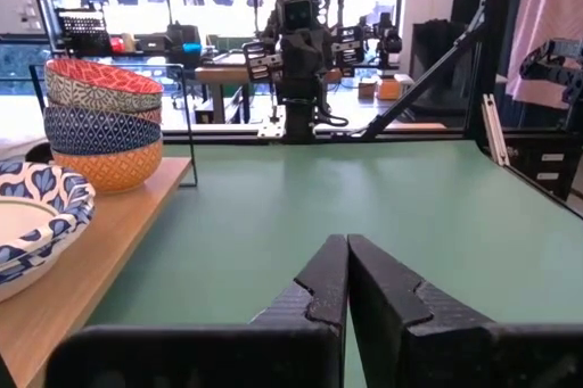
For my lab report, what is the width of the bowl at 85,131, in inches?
1.8 inches
